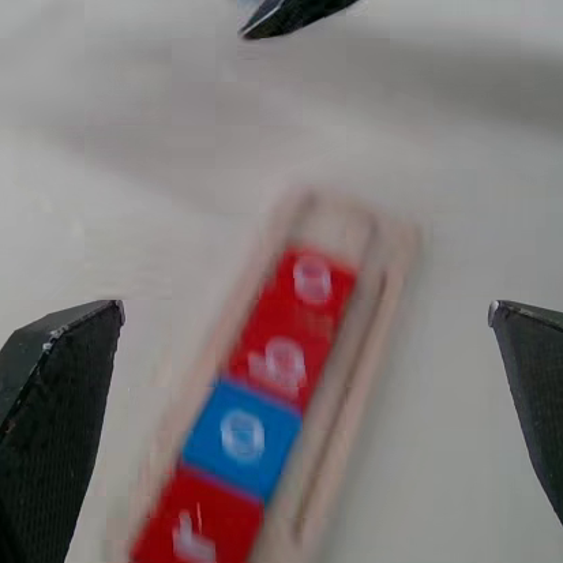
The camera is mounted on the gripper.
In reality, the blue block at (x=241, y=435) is 3.1 cm wide.
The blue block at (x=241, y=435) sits 17.4 cm from the camera.
